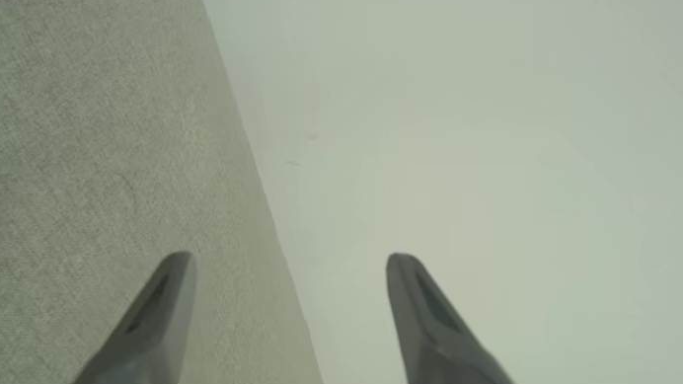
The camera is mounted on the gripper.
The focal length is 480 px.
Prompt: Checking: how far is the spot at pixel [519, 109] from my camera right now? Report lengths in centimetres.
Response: About 65.4 centimetres.

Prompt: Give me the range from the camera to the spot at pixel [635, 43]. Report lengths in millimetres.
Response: About 622 millimetres.

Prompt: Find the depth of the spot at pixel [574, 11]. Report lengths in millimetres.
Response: About 602 millimetres.

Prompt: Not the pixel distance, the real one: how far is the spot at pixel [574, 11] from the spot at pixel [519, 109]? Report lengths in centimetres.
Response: About 11.9 centimetres.

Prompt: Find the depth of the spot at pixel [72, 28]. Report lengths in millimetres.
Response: About 192 millimetres.

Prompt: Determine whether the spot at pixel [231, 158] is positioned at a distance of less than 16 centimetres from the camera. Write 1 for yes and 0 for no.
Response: 0

